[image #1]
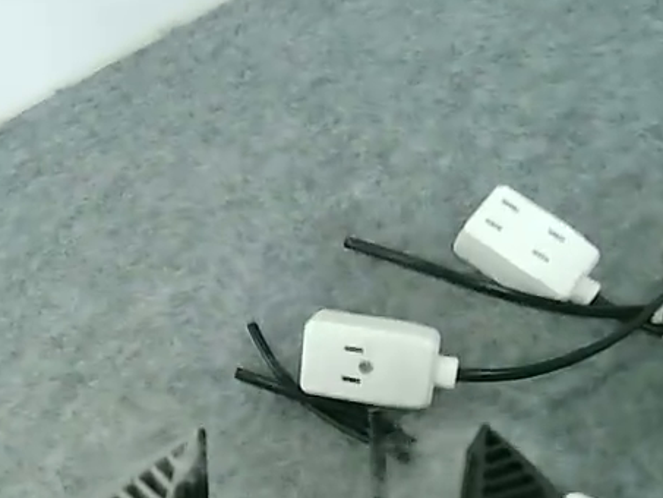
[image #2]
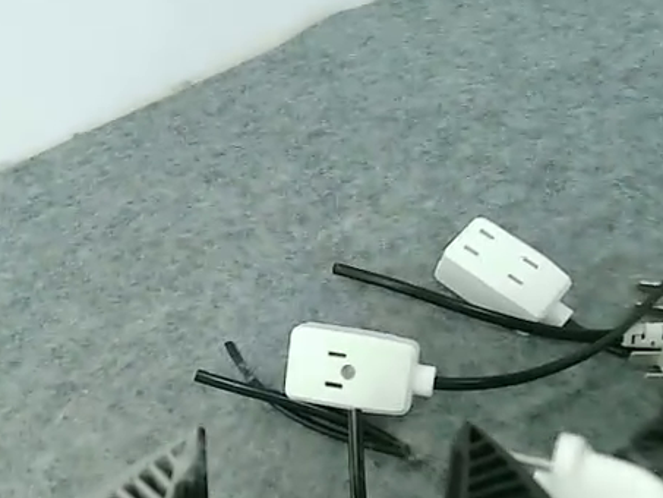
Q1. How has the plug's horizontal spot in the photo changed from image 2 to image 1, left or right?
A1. right

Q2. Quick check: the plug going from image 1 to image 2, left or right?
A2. left

